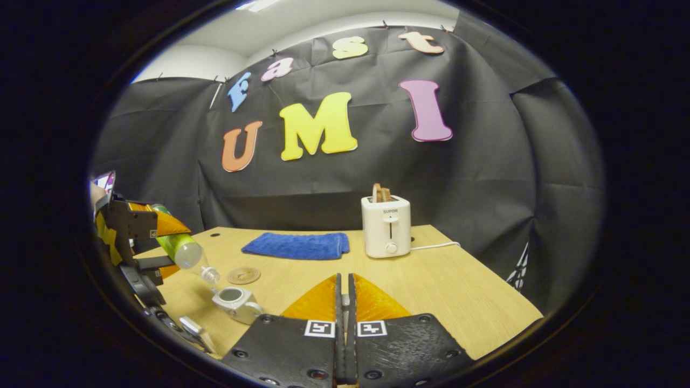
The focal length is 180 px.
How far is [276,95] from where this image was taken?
717 millimetres

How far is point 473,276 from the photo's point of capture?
0.257 meters

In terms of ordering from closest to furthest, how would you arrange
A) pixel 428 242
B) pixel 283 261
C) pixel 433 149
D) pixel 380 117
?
pixel 283 261 → pixel 428 242 → pixel 433 149 → pixel 380 117

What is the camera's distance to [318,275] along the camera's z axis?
1.212 ft

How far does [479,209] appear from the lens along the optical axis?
0.509m

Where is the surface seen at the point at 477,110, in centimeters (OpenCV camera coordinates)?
(51.6, -39.2, 44.3)

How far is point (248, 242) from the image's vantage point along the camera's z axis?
0.589m

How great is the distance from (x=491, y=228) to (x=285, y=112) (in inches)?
42.40

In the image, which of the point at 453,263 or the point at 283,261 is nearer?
the point at 453,263

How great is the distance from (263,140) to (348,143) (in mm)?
443

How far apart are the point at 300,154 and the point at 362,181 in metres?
0.300

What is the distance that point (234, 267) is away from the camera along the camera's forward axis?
0.383 metres

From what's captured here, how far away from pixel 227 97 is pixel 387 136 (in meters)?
1.217

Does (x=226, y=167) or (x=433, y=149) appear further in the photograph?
(x=226, y=167)

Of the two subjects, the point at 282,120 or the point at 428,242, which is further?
the point at 282,120

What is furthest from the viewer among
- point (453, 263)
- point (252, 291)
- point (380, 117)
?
point (380, 117)

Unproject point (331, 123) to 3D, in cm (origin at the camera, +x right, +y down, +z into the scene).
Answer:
(-6.2, -35.0, 64.8)

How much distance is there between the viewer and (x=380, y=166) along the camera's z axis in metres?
0.612

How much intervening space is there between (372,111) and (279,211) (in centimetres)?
62.9

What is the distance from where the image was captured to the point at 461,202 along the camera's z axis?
0.539 meters

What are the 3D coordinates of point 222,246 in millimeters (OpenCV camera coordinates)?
(-495, 220, 530)

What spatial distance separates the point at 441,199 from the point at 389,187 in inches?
8.14

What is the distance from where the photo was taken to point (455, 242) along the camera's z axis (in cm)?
43.4
